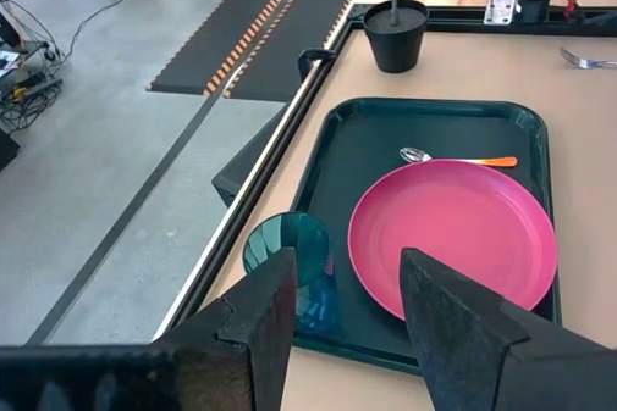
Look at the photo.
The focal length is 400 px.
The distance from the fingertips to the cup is 32.4 centimeters.
